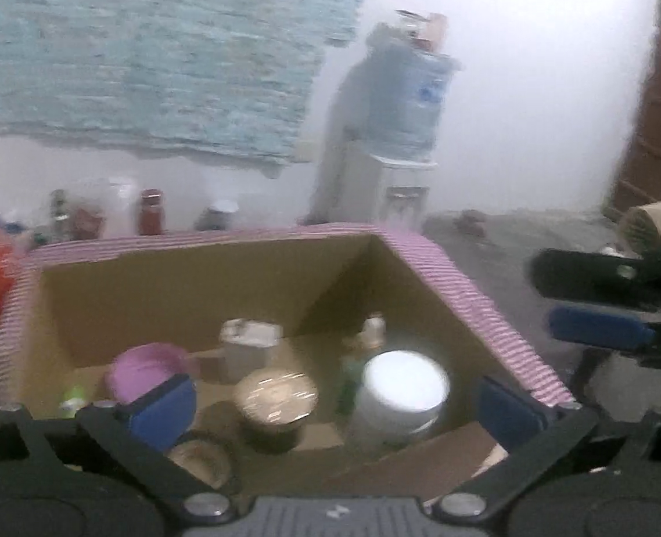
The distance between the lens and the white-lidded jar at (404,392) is 9 in.
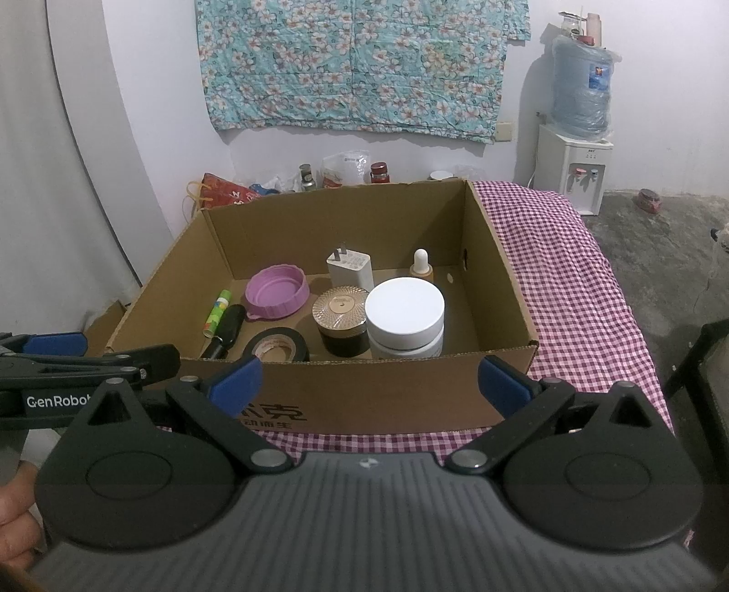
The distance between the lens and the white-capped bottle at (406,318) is 8 in.
